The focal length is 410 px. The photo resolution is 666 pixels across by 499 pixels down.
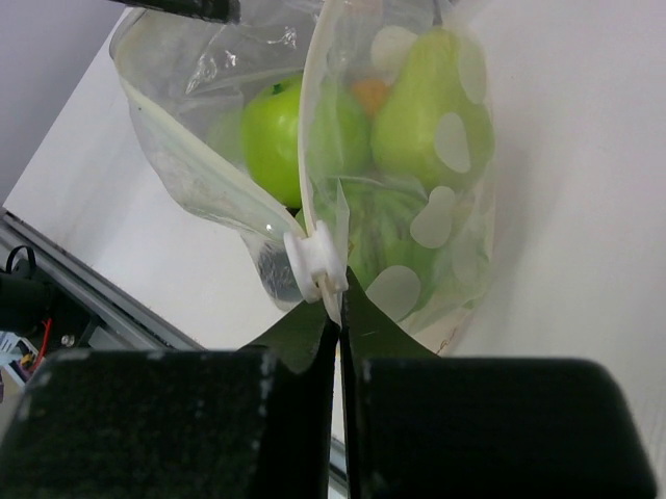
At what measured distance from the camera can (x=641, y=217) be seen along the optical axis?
0.264 metres

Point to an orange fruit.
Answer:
(368, 94)

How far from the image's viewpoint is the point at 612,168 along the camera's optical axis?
0.925ft

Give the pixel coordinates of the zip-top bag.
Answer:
(442, 244)

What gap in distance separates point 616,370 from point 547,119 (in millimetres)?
189

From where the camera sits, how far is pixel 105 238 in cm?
50.5

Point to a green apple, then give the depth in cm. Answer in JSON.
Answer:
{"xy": [272, 135], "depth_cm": 20.7}

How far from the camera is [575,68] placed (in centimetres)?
31.8

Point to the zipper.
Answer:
(303, 127)

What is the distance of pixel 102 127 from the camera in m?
0.601

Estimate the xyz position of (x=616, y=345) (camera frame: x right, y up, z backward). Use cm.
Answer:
(17.1, -5.7, -24.7)

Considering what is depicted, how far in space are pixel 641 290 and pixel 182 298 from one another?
0.385 metres

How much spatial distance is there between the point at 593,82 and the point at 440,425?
36.4cm

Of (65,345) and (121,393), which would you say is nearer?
(121,393)

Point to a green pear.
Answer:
(427, 104)

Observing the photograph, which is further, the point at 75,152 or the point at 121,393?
the point at 75,152

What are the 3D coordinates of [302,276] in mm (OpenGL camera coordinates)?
(-9, -6, -105)

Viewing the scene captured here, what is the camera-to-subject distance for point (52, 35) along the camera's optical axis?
0.659 metres

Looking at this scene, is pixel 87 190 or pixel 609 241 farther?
pixel 87 190

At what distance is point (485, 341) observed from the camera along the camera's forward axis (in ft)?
0.918

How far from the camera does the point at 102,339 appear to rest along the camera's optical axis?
0.445m

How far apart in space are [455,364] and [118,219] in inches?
21.85

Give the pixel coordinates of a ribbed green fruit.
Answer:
(380, 244)
